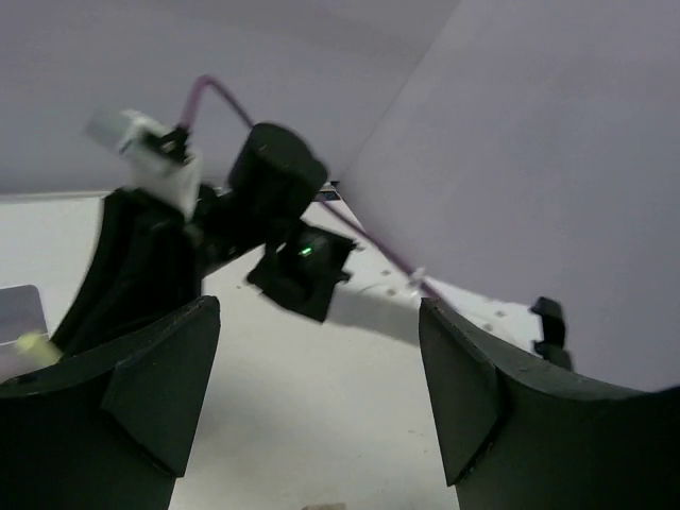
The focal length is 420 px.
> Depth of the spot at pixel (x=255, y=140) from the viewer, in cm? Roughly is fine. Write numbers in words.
Thirty-one centimetres
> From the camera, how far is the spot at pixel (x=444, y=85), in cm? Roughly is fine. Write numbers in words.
Eighty-five centimetres
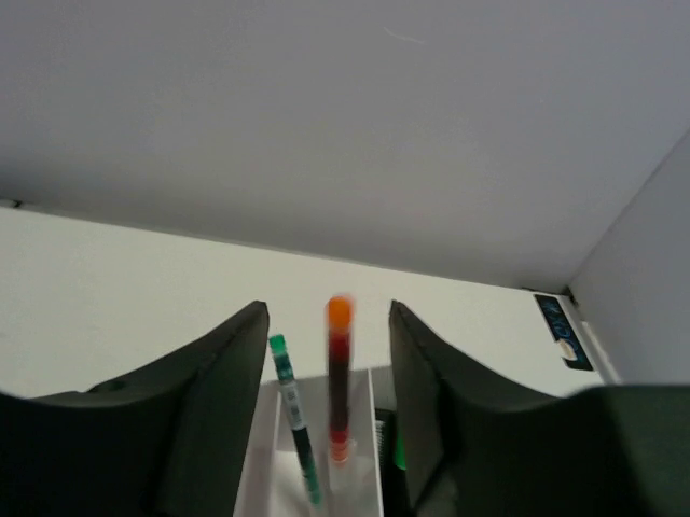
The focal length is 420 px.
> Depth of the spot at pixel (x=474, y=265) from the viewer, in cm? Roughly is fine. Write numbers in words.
Fifty-six centimetres
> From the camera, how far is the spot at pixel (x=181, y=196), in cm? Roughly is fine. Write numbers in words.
Forty-nine centimetres
